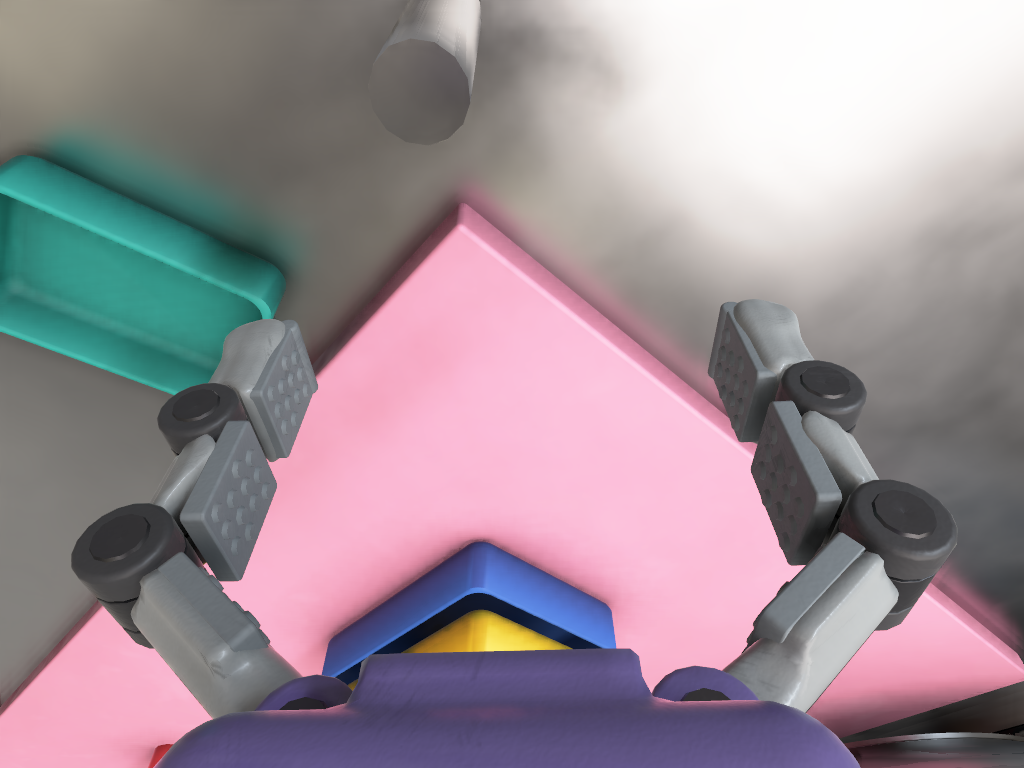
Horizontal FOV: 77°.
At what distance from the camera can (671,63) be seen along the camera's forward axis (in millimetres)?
187

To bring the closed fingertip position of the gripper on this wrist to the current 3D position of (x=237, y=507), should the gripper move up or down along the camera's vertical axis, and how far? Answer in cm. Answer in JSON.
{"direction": "down", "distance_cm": 2.8}

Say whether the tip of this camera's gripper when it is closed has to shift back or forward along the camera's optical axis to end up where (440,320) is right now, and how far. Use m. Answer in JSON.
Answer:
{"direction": "forward", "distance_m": 0.095}

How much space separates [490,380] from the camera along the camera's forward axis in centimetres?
24.4

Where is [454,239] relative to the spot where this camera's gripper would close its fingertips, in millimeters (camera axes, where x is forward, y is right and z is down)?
(74, -18, -38)

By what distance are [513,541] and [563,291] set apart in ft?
0.457

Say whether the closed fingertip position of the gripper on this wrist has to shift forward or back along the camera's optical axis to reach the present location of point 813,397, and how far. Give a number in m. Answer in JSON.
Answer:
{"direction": "back", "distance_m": 0.030}

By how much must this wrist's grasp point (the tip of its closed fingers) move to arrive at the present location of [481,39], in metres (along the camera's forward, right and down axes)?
(0.053, -0.008, -0.090)

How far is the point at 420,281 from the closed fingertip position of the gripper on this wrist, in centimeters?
9.4

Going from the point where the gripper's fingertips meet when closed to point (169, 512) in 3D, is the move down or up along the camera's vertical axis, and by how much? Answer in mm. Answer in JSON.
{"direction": "down", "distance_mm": 27}

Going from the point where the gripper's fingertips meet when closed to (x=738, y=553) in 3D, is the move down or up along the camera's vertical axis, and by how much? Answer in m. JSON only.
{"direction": "down", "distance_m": 0.093}

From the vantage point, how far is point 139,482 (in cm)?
31.0

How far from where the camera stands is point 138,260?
0.225 meters

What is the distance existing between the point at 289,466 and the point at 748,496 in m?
0.205

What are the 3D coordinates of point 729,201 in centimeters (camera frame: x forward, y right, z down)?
(21.6, 7.3, -6.1)

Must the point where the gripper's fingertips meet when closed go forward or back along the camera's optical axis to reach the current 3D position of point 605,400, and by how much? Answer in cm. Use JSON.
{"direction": "forward", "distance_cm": 12.1}

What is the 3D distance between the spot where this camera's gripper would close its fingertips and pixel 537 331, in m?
0.100

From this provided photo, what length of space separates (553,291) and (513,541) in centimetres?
14.2

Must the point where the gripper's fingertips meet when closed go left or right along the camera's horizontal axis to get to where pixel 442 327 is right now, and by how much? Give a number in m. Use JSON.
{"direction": "left", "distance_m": 0.024}

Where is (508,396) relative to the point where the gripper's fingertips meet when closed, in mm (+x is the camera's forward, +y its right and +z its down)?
(119, -1, 13)
